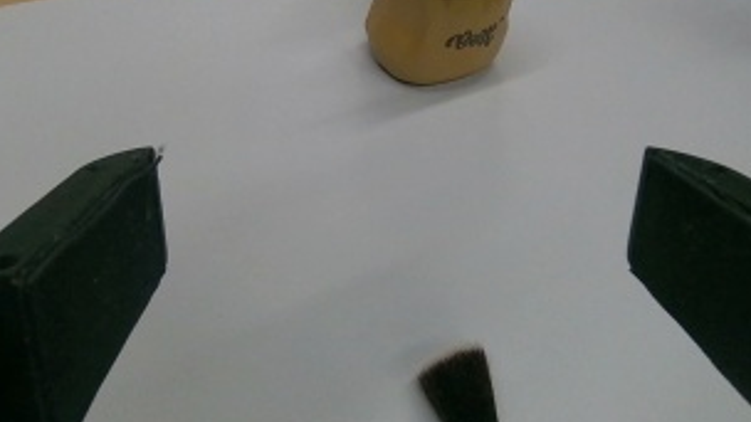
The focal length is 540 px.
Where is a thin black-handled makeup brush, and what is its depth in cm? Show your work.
Pixel: (455, 378)
Edge pixels: (430, 402), (493, 388)
Apparent size = √((493 - 430)² + (402 - 388)²) = 65 px
True size ≈ 2.3 cm
Depth = focal length · true size / apparent size = 540 · 2.3 / 65 = 19.1 cm
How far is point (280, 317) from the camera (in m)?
0.212
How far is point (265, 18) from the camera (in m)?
0.368
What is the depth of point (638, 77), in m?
0.337
